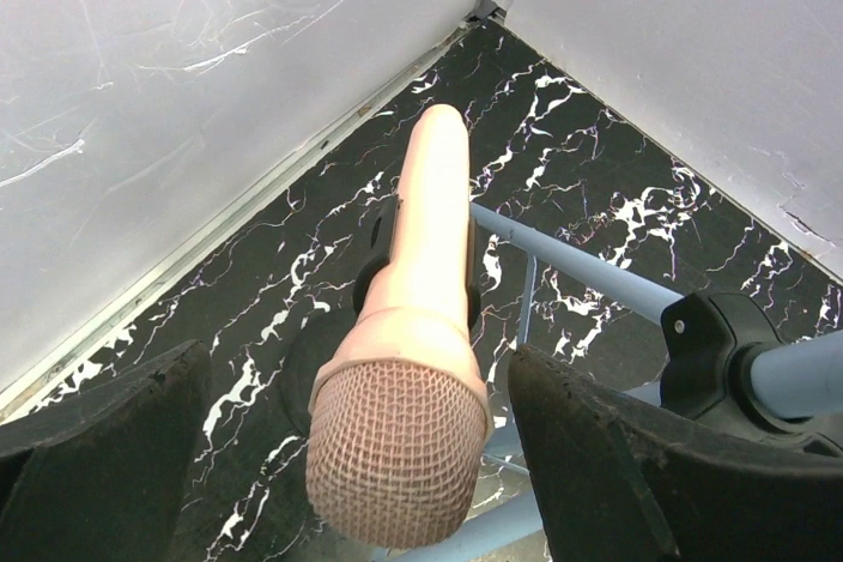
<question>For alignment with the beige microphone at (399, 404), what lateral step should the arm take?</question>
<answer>10 millimeters right, roughly.</answer>
